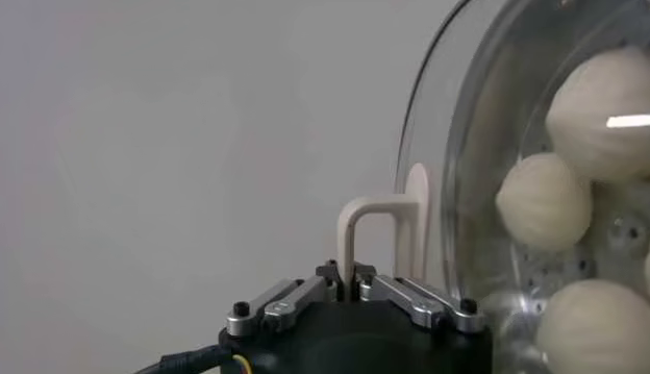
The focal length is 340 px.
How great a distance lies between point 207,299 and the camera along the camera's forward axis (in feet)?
1.77

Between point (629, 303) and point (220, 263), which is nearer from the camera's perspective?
point (629, 303)

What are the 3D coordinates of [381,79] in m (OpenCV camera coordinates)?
(0.083, -0.157, 0.500)

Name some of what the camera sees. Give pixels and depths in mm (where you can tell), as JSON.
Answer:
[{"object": "baozi", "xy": [542, 201], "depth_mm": 249}, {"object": "glass lid", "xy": [438, 129]}, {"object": "white handle", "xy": [381, 203]}]

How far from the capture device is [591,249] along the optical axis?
24.8cm

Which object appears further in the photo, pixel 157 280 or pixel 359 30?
pixel 157 280

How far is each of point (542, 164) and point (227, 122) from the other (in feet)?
1.34

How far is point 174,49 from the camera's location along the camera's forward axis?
0.50 metres

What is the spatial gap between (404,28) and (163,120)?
38.0cm

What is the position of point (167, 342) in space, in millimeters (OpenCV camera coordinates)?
(-255, 250, 548)

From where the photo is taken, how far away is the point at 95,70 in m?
0.50

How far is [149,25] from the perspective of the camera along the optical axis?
0.49m

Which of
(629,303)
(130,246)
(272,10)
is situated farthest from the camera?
(130,246)

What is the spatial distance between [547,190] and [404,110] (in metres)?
0.28

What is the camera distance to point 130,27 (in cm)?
49.5

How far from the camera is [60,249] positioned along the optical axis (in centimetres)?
53.2

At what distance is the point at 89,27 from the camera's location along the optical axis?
0.49 metres

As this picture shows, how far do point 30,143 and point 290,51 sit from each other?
41.3cm
